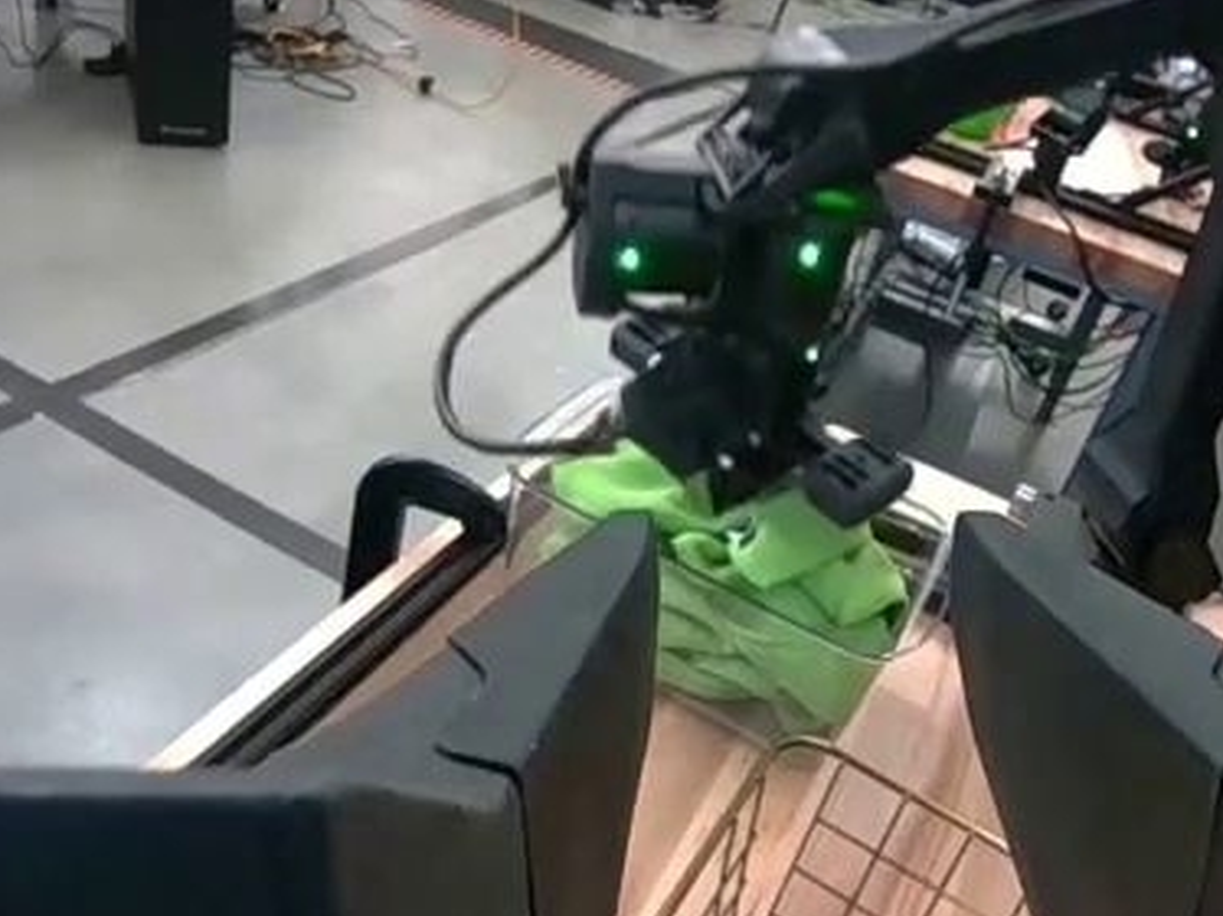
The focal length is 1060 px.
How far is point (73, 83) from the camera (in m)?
3.220
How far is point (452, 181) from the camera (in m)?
3.326
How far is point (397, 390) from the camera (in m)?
2.298
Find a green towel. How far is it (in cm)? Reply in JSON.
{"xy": [783, 583], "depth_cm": 55.4}
